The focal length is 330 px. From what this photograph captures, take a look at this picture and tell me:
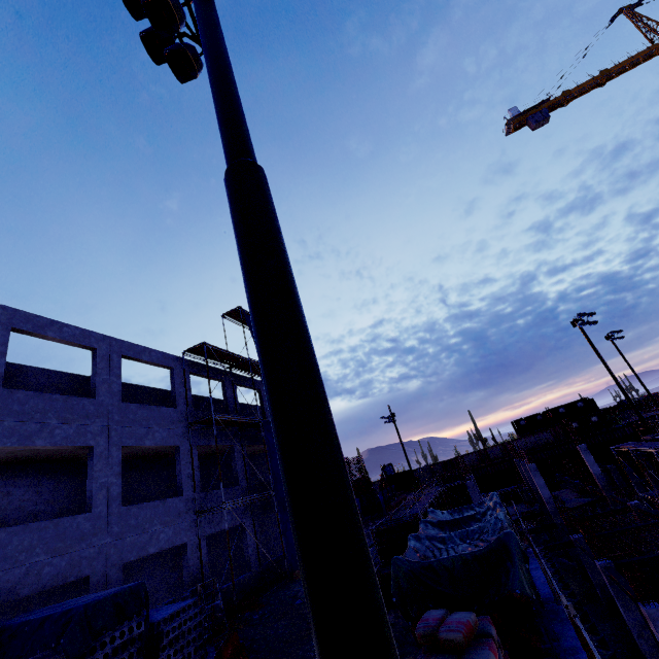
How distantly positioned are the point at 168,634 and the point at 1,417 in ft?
26.1

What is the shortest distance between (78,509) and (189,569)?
5644 millimetres

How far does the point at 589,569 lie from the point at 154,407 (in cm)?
2607

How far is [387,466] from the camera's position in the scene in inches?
2078

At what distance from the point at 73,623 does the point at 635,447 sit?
34.7 meters

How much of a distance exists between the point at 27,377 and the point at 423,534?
17242 millimetres

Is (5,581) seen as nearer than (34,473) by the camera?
Yes

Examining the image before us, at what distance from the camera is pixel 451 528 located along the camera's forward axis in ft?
30.1

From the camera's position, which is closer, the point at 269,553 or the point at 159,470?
the point at 159,470

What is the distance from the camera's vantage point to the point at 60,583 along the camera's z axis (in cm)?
966

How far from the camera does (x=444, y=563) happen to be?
6180 mm

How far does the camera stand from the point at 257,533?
17891 millimetres

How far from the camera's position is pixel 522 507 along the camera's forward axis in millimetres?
32500

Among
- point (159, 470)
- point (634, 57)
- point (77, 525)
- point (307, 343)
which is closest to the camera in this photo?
point (307, 343)

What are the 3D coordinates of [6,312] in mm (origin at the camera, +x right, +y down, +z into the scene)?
(-11021, -580, 11250)

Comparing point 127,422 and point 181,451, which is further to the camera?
point 181,451

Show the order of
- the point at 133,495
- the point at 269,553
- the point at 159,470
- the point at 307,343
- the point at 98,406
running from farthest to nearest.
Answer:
the point at 269,553 → the point at 159,470 → the point at 133,495 → the point at 98,406 → the point at 307,343

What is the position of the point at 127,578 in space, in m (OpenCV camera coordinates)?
(-9.19, 11.29, 14.96)

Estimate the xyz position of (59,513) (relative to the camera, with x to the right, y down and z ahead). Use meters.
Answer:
(-11.20, 7.62, 13.66)

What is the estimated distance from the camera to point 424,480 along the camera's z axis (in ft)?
147

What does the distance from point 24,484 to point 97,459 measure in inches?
158

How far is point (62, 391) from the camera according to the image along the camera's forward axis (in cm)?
1566

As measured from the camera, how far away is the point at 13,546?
9102 millimetres
